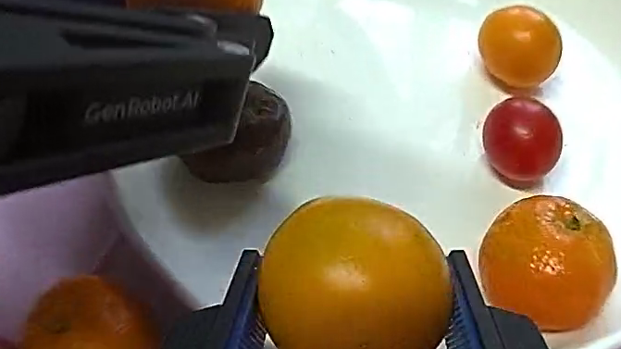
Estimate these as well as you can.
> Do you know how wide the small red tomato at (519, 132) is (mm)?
Roughly 31 mm.
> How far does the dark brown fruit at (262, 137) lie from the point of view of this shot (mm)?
Roughly 196 mm.
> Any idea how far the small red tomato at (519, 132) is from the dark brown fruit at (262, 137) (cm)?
Roughly 9.1 cm.
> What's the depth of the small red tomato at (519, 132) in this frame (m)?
Roughly 0.198 m.
